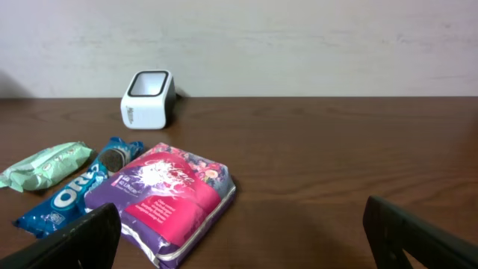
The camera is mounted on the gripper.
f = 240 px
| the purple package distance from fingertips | 17.7 cm |
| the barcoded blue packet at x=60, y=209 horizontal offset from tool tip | 20.3 cm left |
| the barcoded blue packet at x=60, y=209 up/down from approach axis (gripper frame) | 12.3 cm down |
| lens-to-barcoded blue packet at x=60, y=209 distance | 27.5 cm |
